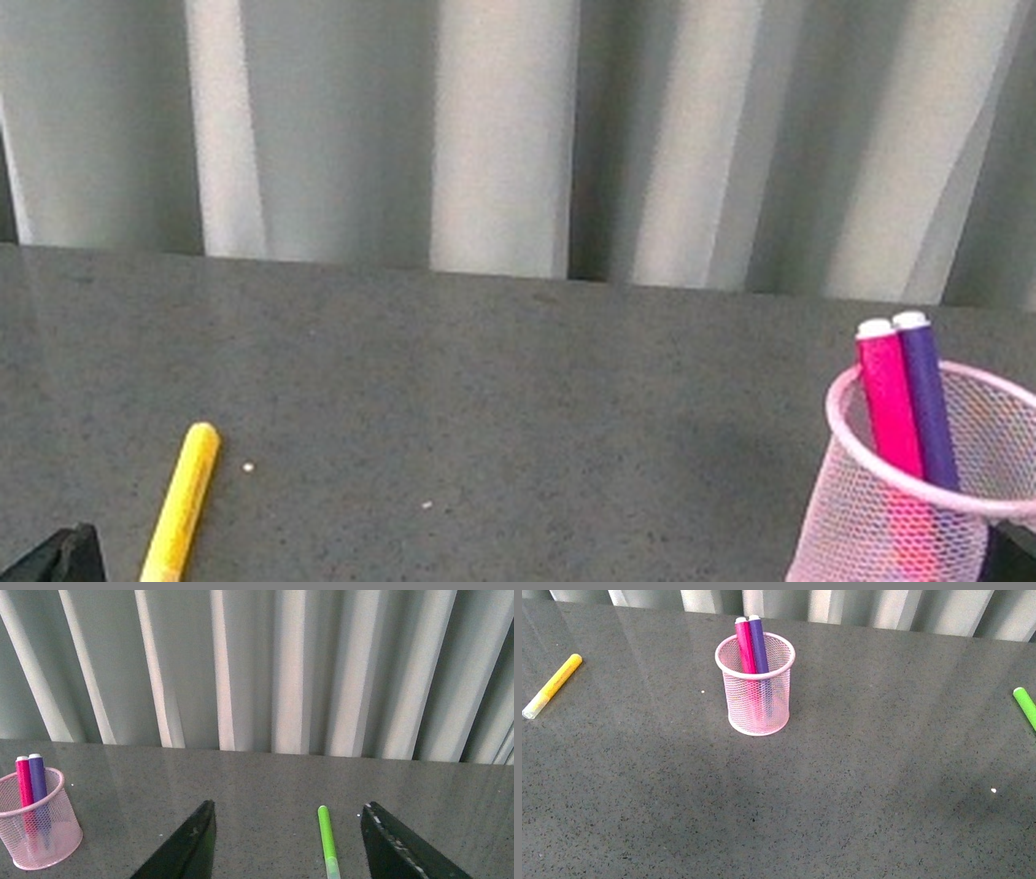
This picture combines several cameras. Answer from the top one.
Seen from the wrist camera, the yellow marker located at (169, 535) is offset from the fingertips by 11.7 centimetres left.
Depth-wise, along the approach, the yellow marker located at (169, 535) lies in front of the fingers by 27.1 centimetres.
